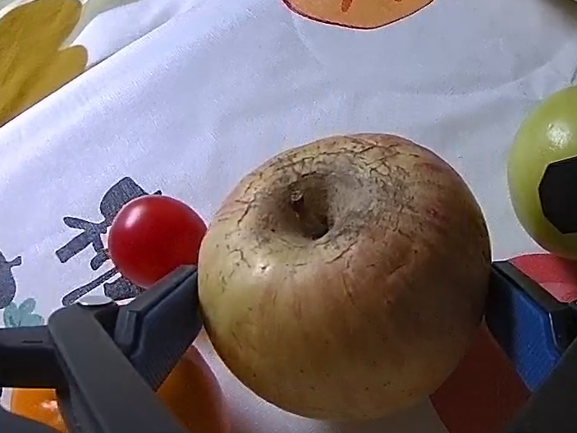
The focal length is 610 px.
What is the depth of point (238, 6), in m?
0.286
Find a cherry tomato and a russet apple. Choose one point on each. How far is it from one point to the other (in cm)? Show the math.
Cherry tomato: at (154, 237), depth ≈ 18.2 cm
Russet apple: at (343, 278), depth ≈ 11.5 cm
Gap across the image ≈ 5.9 cm
Depth gap = 18.2 - 11.5 = 6.7 cm
Total distance = √(gap across the image² + depth gap²) = √(5.9² + 6.7²) = 8.9 cm
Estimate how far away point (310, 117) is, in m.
0.236
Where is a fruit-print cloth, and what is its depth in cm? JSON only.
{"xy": [437, 35], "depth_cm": 25.6}
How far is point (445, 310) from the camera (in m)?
0.118
